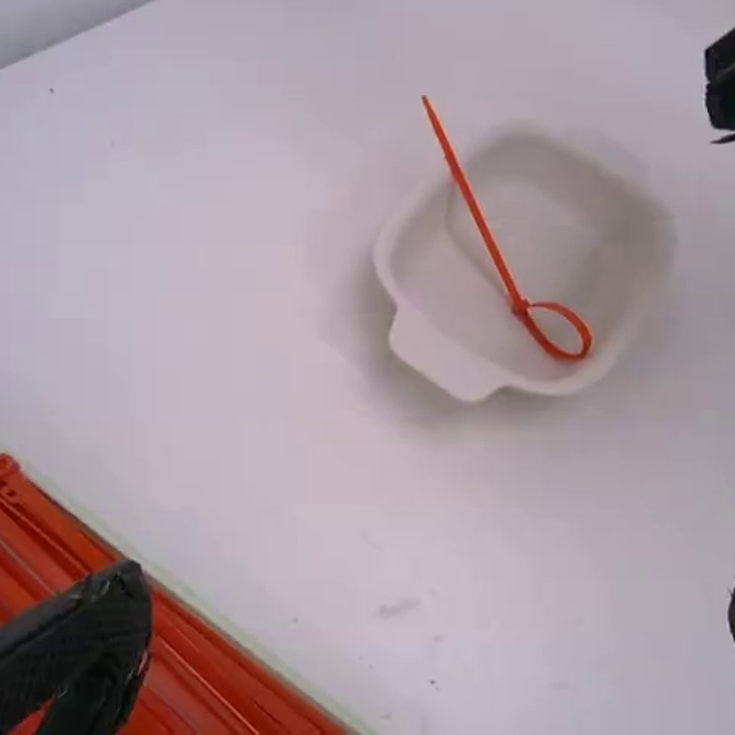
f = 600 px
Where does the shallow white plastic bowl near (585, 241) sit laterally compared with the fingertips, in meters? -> It comes to 0.10 m to the right.
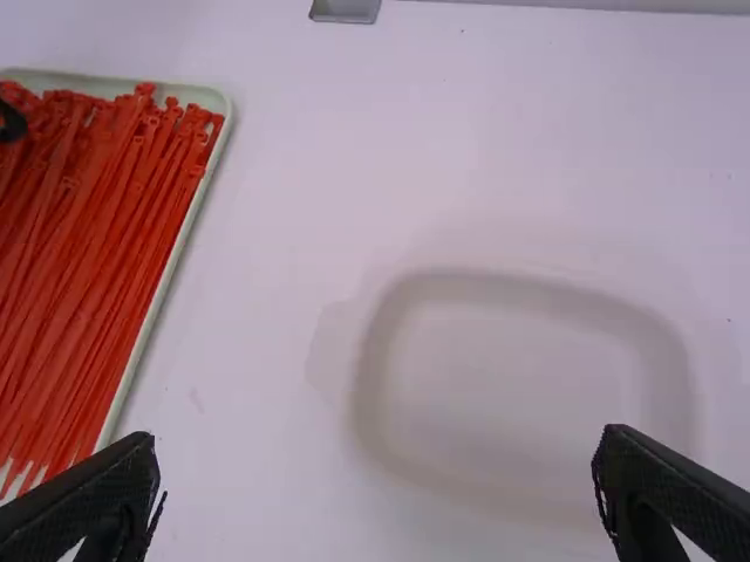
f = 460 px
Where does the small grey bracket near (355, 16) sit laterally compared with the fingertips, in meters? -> It comes to 0.02 m to the left.
